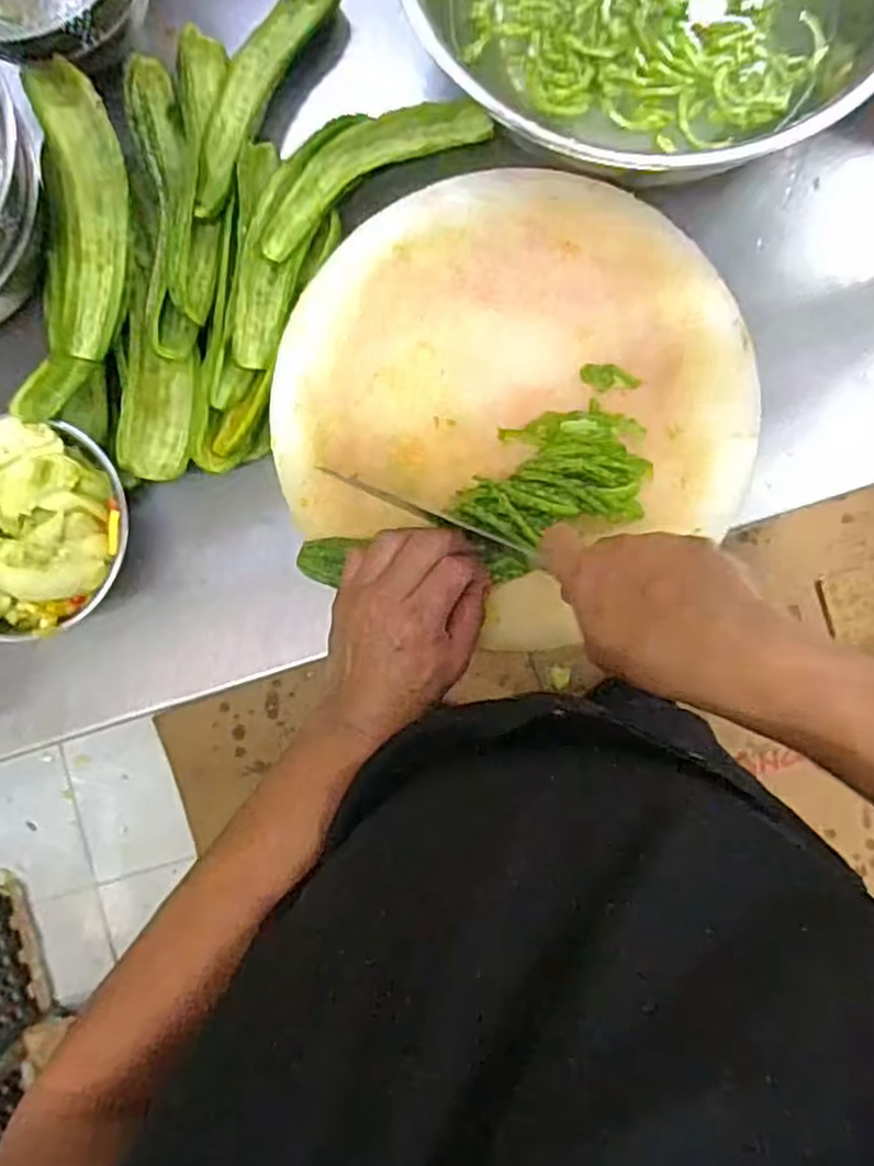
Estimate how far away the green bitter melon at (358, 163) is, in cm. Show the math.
Edge pixels: (261, 243), (482, 110)
Actual size ≈ 21.4 cm
Size in the image = √((482 − 261)² + (243 − 110)²) = 258 px
Focal length ≈ 760 px
Depth = focal length × actual size ÷ size in the image = 760 × 21.4 ÷ 258 = 63.0 cm
